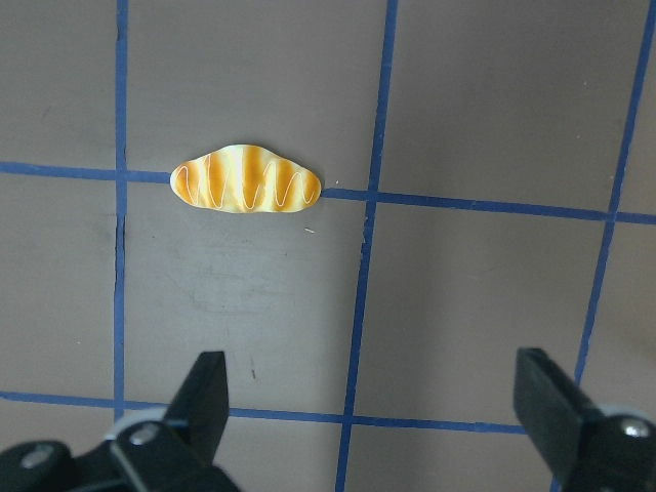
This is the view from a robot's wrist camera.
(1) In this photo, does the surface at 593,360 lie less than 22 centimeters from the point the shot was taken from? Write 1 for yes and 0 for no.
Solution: 0
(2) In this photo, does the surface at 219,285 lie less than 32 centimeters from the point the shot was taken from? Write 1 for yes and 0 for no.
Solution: 0
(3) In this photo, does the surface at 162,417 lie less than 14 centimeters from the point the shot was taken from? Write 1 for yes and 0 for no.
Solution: 1
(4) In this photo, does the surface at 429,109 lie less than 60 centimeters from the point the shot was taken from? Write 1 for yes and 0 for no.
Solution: 1
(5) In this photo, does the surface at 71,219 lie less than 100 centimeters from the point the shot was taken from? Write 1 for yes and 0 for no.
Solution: 1
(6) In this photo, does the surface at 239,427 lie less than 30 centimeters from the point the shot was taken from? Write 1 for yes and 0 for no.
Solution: 0
